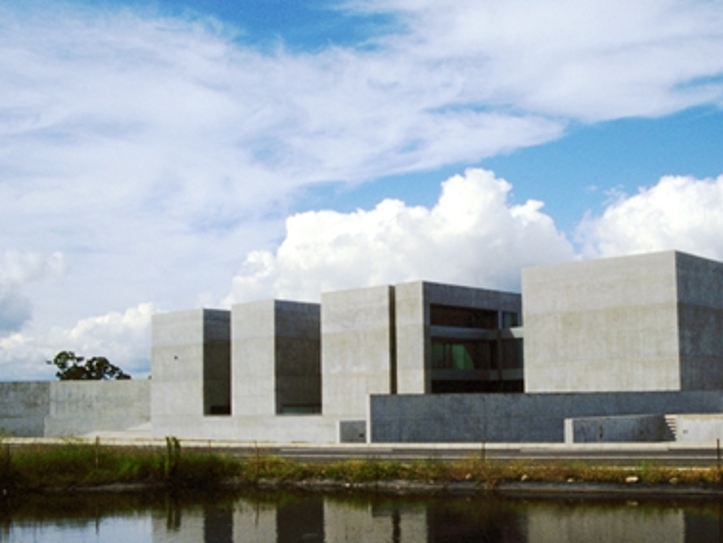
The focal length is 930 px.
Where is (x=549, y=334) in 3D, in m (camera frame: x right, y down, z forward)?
(11.12, 3.75, 54.31)

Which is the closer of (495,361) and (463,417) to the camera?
(463,417)

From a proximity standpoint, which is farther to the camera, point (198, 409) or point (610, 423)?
point (198, 409)

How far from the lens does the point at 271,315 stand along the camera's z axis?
6065cm

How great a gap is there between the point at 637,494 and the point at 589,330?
3058 centimetres

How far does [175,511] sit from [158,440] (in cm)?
2535

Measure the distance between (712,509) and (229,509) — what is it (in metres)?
12.5

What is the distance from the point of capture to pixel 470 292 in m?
58.9

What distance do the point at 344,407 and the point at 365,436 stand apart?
1359cm

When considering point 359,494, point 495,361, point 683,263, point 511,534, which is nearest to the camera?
point 511,534

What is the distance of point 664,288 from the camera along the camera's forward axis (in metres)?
50.0

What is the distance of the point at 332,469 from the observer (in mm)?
28236

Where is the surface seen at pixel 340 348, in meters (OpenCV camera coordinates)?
(-1.25, 4.68, 56.72)

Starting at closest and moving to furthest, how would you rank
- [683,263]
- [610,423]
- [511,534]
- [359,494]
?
[511,534], [359,494], [610,423], [683,263]

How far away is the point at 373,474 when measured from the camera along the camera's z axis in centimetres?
2711

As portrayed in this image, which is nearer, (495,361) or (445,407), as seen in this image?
(445,407)

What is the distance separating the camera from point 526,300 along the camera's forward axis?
5576 cm

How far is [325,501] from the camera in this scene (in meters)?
25.6

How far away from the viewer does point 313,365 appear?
2471 inches

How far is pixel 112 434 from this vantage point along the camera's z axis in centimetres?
6401

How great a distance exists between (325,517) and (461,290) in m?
36.1

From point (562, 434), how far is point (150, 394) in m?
40.4

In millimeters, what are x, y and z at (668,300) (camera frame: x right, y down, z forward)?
(16829, 1564, 49787)
